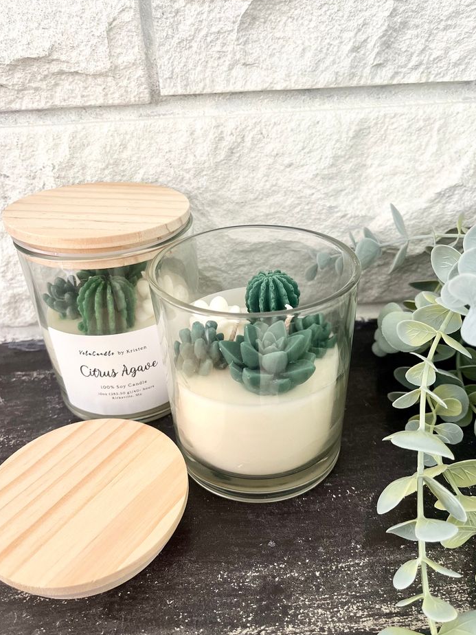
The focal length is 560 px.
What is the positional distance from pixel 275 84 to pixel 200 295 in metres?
0.18

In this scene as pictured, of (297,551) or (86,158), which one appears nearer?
(297,551)

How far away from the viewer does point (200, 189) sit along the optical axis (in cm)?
50

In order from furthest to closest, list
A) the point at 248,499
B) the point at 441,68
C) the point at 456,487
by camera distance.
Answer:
the point at 441,68 → the point at 248,499 → the point at 456,487

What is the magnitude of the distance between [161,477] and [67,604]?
0.09m

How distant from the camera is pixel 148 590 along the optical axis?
317 millimetres

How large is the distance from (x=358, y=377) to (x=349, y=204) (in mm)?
156

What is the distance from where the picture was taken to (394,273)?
0.54 m

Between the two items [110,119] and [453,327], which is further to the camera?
[110,119]

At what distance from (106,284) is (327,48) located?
0.25 meters

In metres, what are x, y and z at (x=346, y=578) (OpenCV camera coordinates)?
(0.06, 0.15, 0.32)

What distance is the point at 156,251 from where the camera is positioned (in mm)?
397

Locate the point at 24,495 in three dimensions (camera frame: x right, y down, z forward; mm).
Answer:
(-133, 110, 347)

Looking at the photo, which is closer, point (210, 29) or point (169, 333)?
point (169, 333)

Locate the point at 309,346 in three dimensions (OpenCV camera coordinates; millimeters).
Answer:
(43, 17, 334)

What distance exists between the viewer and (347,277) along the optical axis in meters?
0.36

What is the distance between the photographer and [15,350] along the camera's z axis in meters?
0.56

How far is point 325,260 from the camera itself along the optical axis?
0.40 meters

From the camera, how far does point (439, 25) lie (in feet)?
1.42

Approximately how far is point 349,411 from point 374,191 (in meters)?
0.20

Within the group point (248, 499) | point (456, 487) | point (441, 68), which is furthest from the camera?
point (441, 68)

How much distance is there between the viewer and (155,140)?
48 cm

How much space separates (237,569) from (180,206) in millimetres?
251
